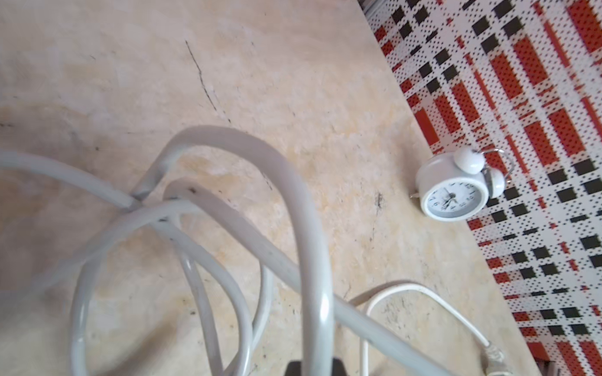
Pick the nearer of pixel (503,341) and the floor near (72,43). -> It's the floor near (72,43).
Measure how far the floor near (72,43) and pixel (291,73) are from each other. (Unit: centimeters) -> About 20.3 centimeters.
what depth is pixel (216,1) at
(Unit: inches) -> 12.7 inches from the camera.
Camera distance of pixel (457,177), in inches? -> Looks like 13.8 inches.
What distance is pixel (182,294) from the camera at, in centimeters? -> 19.7 centimeters.
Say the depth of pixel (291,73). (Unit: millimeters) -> It's 354 millimeters away.
